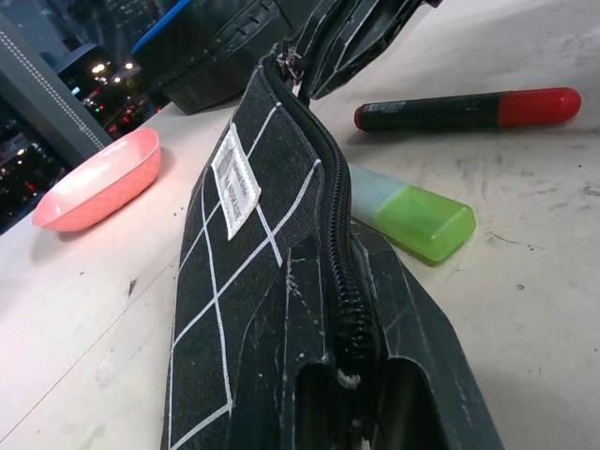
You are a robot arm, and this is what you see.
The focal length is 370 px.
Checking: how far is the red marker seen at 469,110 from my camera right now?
19.4 cm
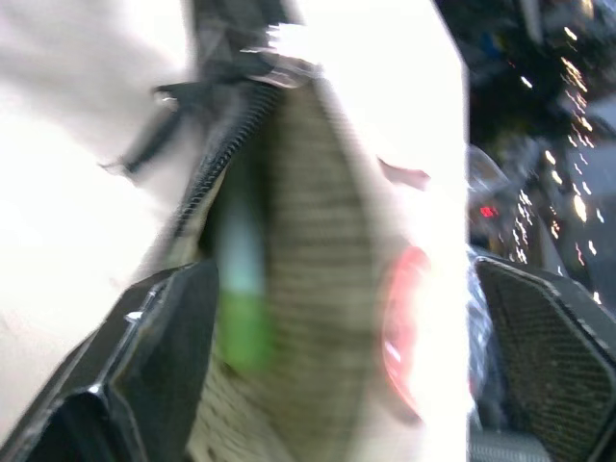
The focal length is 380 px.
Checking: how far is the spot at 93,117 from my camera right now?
16.8 cm
